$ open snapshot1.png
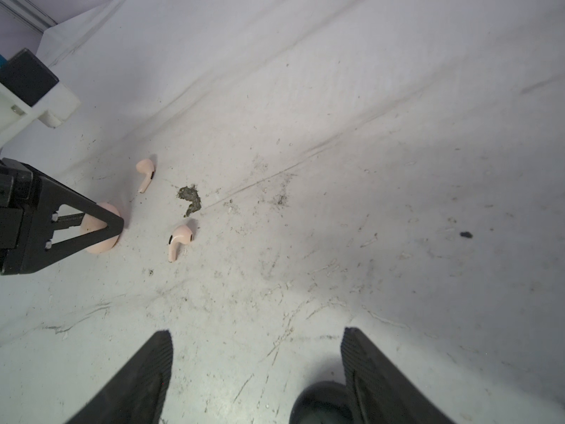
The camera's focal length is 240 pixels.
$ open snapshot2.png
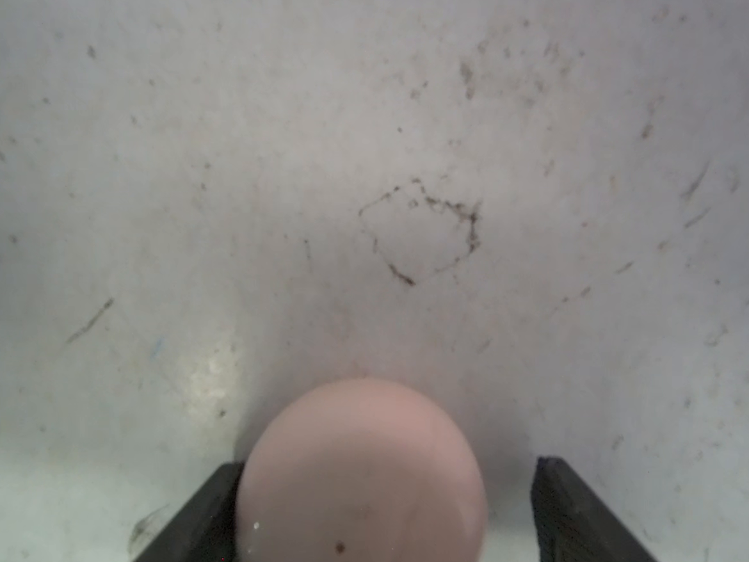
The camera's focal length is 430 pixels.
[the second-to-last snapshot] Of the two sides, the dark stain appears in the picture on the left.
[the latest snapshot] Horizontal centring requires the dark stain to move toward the right.
